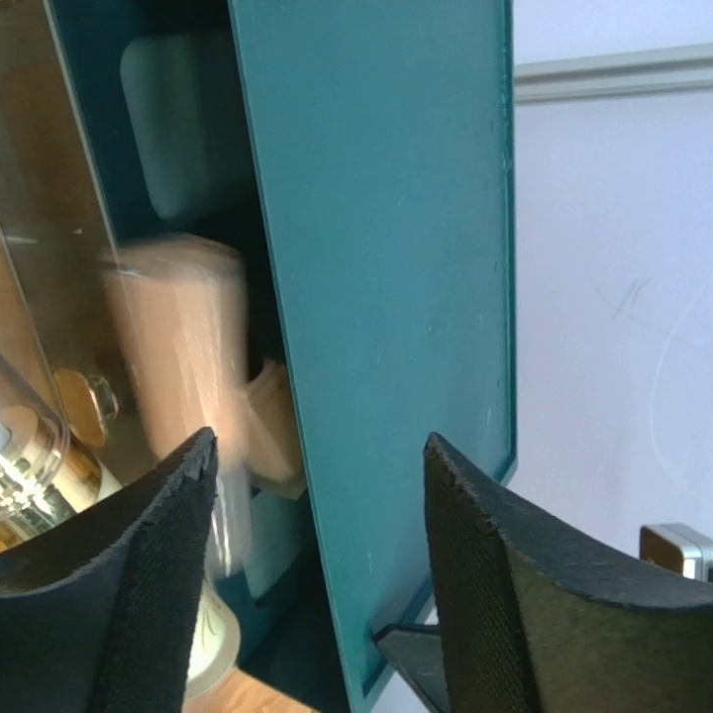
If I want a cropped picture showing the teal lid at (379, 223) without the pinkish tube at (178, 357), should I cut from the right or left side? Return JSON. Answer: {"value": "left"}
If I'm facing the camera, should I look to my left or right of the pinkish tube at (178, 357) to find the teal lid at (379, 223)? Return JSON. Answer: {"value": "left"}
